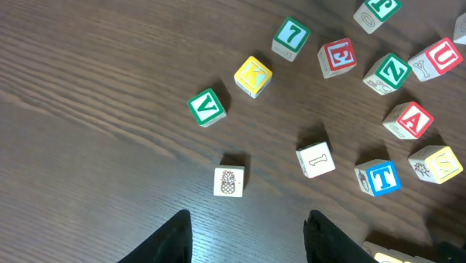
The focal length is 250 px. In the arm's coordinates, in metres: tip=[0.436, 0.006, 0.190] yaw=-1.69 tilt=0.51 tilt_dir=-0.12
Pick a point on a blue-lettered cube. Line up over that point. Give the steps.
Blue-lettered cube: pixel (376, 171)
Where the gripper would land: (245, 177)
Gap right in the image ≈ 0.136 m
Gap up in the image ≈ 0.006 m
Image right, in the arm's axes = (cos(yaw), sin(yaw)) = (cos(-1.69), sin(-1.69)) = (-0.119, -0.993)
Image up, in the arm's axes = (-sin(yaw), cos(yaw)) = (0.993, -0.119)
Move = gap right * image right + gap up * image up = 0.136 * (-0.119, -0.993) + 0.006 * (0.993, -0.119) = (-0.010, -0.136) m
Target = tip + move = (0.436, 0.006) + (-0.010, -0.136) = (0.426, -0.130) m
Distance to move = sqrt((-0.010)^2 + (-0.136)^2) = 0.136 m
Lined up already (within 0.02 m)? 0.136 >= 0.02, so no
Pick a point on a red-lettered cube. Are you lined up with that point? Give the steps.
Red-lettered cube: pixel (336, 53)
Where the gripper would land: (245, 177)
Gap right in the image ≈ 0.095 m
Gap up in the image ≈ 0.129 m
Image right, in the arm's axes = (cos(yaw), sin(yaw)) = (cos(-1.69), sin(-1.69)) = (-0.119, -0.993)
Image up, in the arm's axes = (-sin(yaw), cos(yaw)) = (0.993, -0.119)
Move = gap right * image right + gap up * image up = 0.095 * (-0.119, -0.993) + 0.129 * (0.993, -0.119) = (0.117, -0.110) m
Target = tip + move = (0.436, 0.006) + (0.117, -0.110) = (0.553, -0.104) m
Distance to move = sqrt(0.117^2 + (-0.110)^2) = 0.161 m
Lined up (within 0.02 m)? 0.161 >= 0.02, so no
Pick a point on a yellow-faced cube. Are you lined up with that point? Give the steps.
Yellow-faced cube: pixel (254, 74)
Where the gripper would land: (245, 177)
Gap right in the image ≈ 0.008 m
Gap up in the image ≈ 0.107 m
Image right, in the arm's axes = (cos(yaw), sin(yaw)) = (cos(-1.69), sin(-1.69)) = (-0.119, -0.993)
Image up, in the arm's axes = (-sin(yaw), cos(yaw)) = (0.993, -0.119)
Move = gap right * image right + gap up * image up = 0.008 * (-0.119, -0.993) + 0.107 * (0.993, -0.119) = (0.105, -0.021) m
Target = tip + move = (0.436, 0.006) + (0.105, -0.021) = (0.541, -0.015) m
Distance to move = sqrt(0.105^2 + (-0.021)^2) = 0.107 m
Lined up (within 0.02 m)? 0.107 >= 0.02, so no
